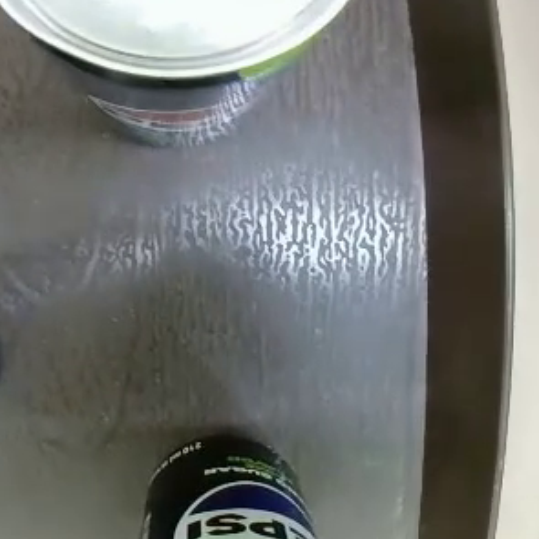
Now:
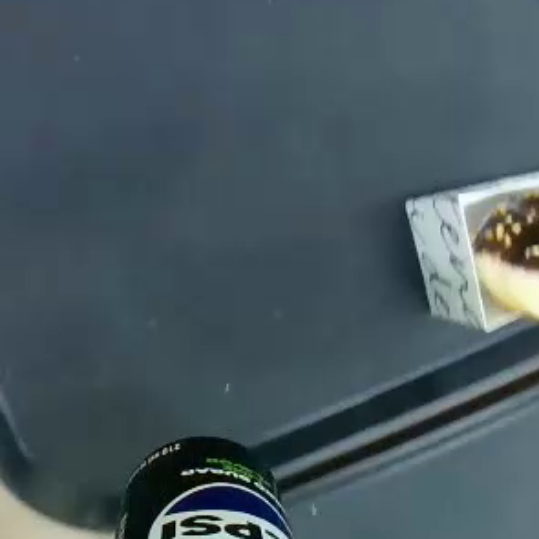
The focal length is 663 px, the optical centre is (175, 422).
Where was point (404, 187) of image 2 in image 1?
out of view
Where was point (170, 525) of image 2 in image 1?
moved
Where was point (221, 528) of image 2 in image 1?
moved
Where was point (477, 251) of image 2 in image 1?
out of view
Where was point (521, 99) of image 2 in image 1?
out of view
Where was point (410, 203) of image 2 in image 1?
out of view
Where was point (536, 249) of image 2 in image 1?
out of view
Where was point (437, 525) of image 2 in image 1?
out of view
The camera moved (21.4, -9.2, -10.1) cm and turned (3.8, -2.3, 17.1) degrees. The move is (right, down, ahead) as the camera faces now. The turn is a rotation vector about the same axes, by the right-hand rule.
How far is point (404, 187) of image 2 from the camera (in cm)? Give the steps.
Match in image 1: out of view, so can't triangulate
Depth ≈ 26.3 cm
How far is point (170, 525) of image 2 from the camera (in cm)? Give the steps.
Match in image 1: it moved, so can't triangulate
Depth ≈ 14.2 cm
